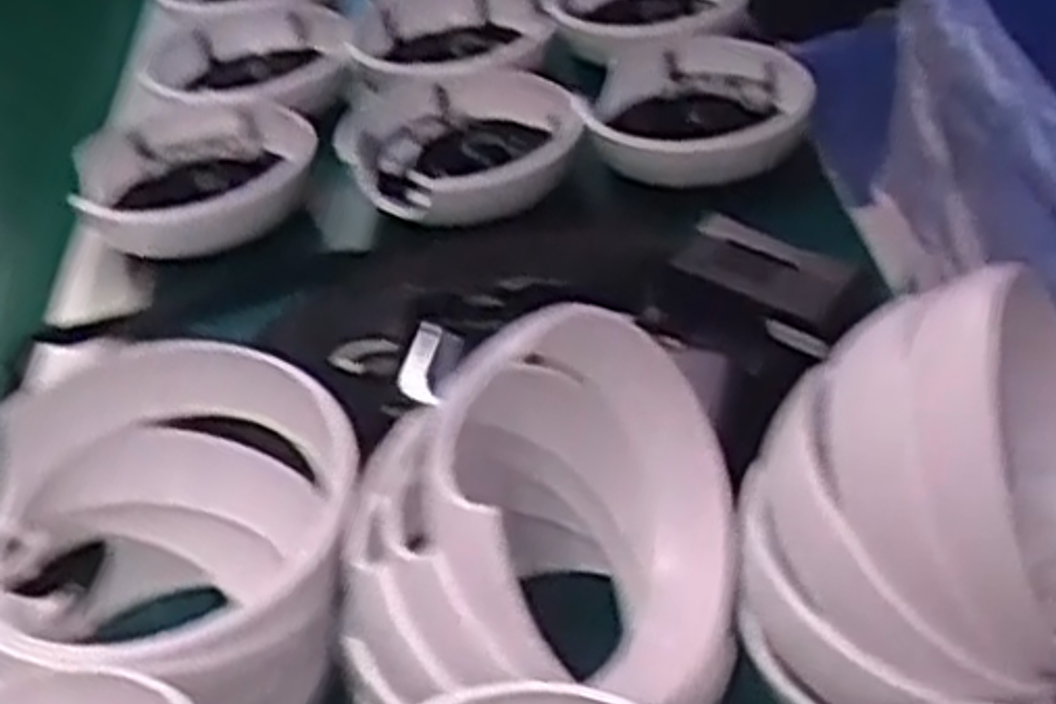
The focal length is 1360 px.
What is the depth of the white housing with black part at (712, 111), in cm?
70.8
